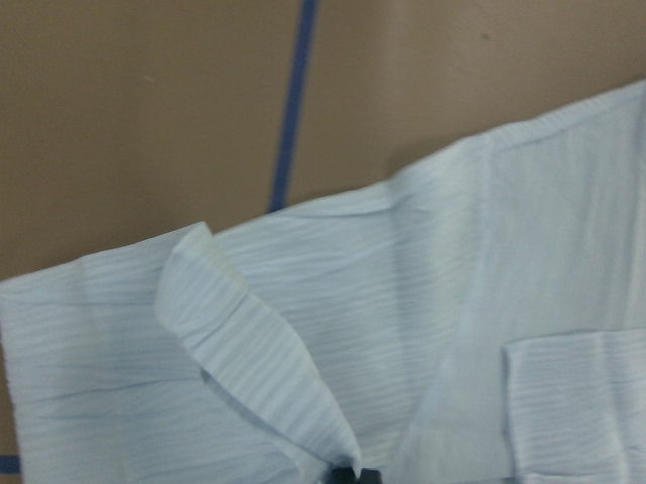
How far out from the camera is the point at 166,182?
26.7 centimetres

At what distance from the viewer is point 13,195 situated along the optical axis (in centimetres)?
24.9

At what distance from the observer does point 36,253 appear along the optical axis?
0.251m

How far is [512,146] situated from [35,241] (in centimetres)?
29.6

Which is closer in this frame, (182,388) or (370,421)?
(182,388)

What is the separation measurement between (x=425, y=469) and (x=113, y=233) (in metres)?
0.238

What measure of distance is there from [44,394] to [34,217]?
95mm

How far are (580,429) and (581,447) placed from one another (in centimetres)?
1.3

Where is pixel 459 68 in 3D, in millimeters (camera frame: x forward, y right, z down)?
(307, 89, -116)

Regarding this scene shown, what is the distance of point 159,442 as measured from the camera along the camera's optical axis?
26.0 centimetres

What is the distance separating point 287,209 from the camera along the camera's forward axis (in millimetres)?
282

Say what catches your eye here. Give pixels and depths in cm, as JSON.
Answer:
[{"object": "cloth", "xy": [263, 353], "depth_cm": 22.5}]

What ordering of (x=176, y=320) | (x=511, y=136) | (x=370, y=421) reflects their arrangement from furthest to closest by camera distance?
(x=511, y=136)
(x=370, y=421)
(x=176, y=320)

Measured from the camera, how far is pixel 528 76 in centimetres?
31.8

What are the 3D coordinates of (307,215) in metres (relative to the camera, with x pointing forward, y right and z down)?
(0.285, -0.010, -0.018)

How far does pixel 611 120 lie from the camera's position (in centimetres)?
33.3

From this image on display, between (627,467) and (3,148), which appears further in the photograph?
(627,467)

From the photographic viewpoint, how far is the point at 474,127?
0.310 meters
